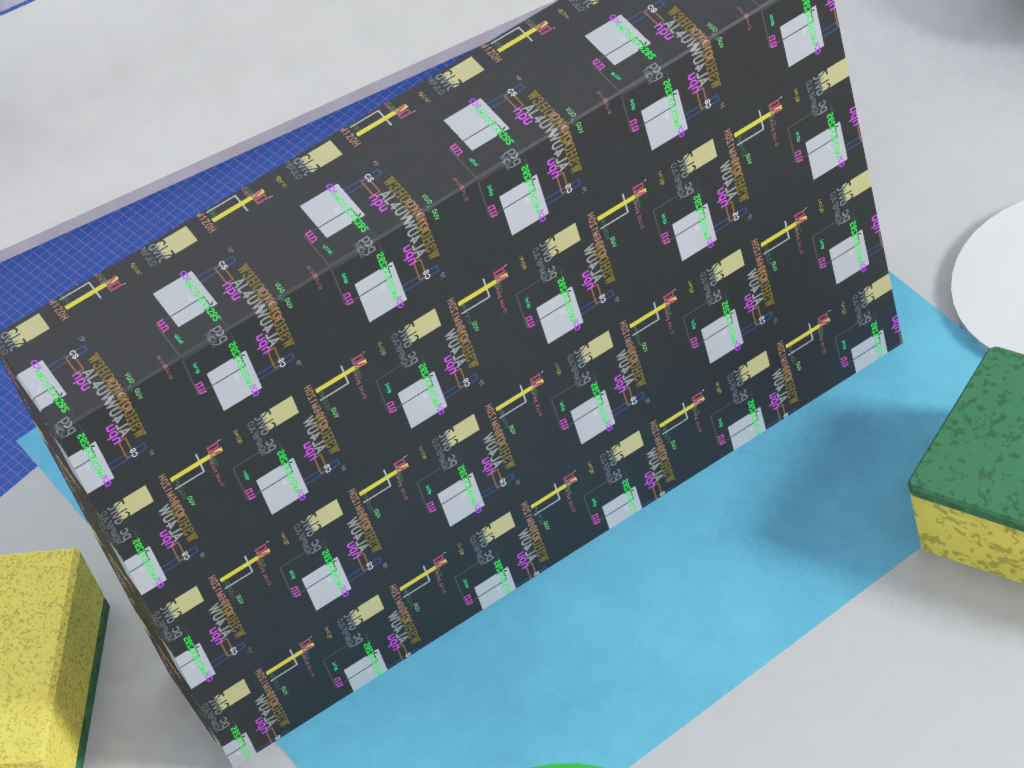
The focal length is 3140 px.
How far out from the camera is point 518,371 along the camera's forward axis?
3.510 ft

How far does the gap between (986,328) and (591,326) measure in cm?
17.3

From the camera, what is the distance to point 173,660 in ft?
3.545

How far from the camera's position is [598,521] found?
3.746ft

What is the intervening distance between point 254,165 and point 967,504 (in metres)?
1.669

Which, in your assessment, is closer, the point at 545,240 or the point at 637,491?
the point at 545,240

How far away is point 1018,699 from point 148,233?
1.681 metres

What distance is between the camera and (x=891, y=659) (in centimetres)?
108.5

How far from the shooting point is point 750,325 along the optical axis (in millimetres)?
1120

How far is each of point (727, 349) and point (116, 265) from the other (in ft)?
0.762

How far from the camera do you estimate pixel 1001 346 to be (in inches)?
45.56

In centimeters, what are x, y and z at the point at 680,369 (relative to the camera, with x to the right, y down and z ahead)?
(6.0, -0.5, 111.4)

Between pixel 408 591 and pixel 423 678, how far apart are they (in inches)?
1.42

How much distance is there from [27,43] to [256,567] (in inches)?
72.59

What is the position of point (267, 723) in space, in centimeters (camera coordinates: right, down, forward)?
(-8.7, 12.0, 111.2)

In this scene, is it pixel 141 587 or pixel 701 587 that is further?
pixel 701 587

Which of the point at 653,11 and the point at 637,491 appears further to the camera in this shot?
the point at 637,491

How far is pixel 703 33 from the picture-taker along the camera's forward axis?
102.3 centimetres

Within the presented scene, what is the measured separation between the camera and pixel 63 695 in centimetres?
112.0

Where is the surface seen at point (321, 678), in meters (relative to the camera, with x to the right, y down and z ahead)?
(-0.068, 0.104, 1.113)

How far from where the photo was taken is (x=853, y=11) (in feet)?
4.244
